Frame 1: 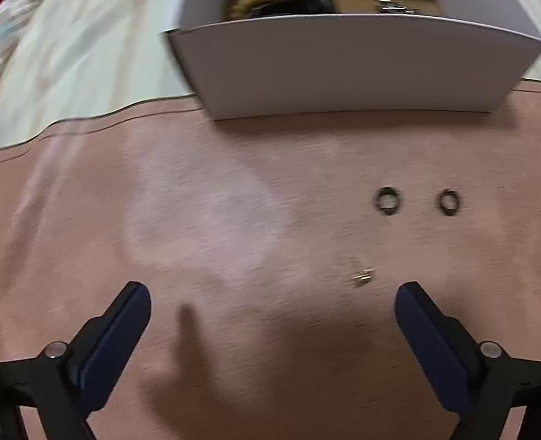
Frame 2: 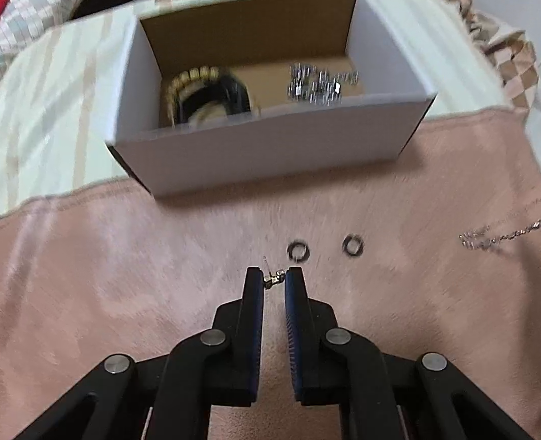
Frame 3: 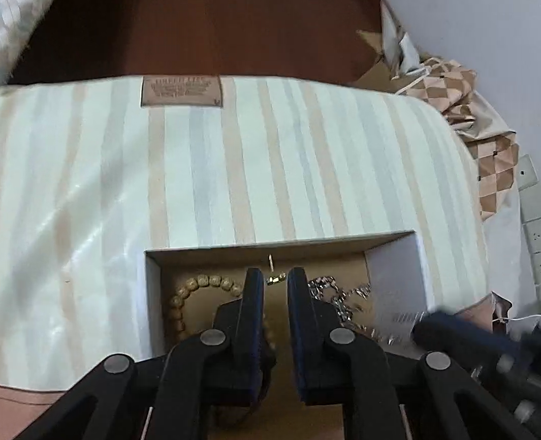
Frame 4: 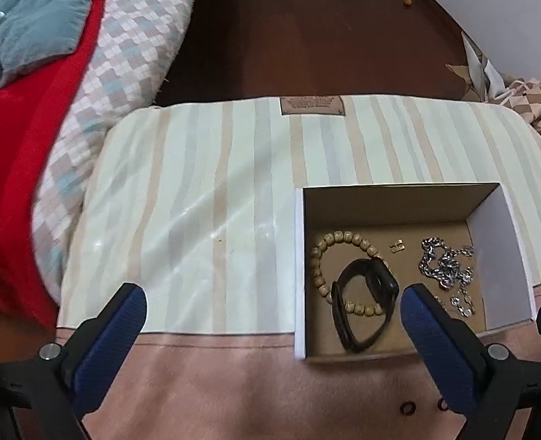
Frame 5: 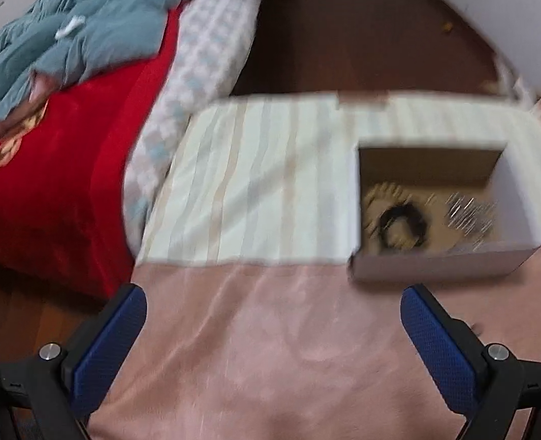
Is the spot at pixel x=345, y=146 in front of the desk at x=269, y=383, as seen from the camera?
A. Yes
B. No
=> B. No
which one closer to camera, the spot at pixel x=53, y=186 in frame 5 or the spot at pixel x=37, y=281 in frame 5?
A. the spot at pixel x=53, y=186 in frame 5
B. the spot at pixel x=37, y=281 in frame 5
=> A. the spot at pixel x=53, y=186 in frame 5
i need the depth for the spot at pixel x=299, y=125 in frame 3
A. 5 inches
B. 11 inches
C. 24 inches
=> B. 11 inches
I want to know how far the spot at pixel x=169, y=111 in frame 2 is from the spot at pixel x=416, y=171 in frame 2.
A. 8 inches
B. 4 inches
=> A. 8 inches
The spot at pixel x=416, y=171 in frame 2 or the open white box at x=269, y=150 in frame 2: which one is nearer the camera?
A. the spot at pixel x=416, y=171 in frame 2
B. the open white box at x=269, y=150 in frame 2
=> B. the open white box at x=269, y=150 in frame 2
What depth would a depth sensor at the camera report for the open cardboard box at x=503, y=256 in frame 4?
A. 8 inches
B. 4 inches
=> A. 8 inches
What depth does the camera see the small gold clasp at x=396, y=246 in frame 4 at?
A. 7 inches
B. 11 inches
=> B. 11 inches
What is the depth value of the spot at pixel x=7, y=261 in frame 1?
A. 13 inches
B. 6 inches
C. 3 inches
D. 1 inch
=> B. 6 inches
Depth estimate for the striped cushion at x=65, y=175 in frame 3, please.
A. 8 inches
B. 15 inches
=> A. 8 inches
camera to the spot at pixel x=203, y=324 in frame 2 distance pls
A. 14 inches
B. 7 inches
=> B. 7 inches
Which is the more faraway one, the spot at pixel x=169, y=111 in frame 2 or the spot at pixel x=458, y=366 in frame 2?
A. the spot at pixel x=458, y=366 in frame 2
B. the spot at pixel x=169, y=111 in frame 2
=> B. the spot at pixel x=169, y=111 in frame 2
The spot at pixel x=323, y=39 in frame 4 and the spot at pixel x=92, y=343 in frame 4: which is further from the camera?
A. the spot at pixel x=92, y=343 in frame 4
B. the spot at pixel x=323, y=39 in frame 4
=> B. the spot at pixel x=323, y=39 in frame 4
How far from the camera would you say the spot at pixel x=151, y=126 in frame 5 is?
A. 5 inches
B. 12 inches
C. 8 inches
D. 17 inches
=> D. 17 inches
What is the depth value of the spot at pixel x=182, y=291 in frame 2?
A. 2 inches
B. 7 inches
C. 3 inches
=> B. 7 inches
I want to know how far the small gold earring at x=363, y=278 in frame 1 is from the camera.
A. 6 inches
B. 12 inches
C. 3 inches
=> A. 6 inches
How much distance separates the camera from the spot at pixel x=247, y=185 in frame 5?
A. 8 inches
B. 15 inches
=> B. 15 inches
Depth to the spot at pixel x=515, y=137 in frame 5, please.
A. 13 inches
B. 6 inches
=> A. 13 inches
